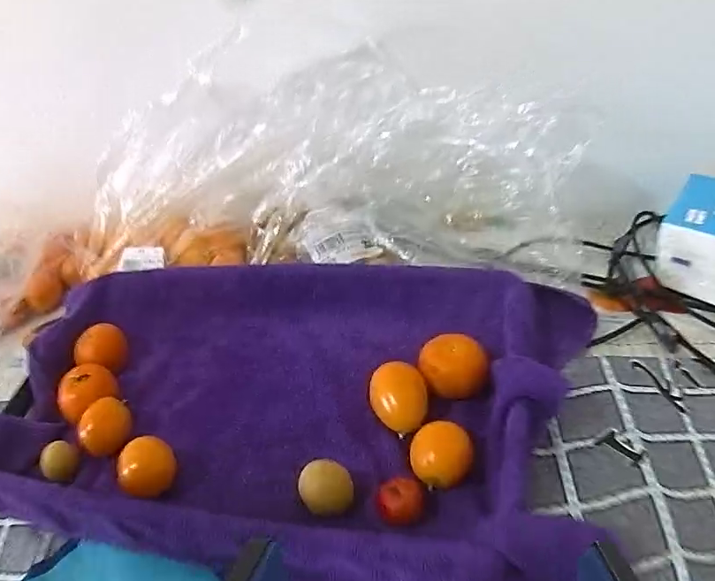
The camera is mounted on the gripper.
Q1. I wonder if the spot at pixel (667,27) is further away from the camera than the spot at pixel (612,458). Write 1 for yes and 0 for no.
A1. 1

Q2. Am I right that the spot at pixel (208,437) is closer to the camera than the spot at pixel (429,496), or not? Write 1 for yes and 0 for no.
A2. 0

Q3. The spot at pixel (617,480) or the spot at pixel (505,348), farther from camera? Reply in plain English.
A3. The spot at pixel (505,348), by depth.

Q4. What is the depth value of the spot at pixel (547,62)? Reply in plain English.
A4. I'd estimate 44 cm.

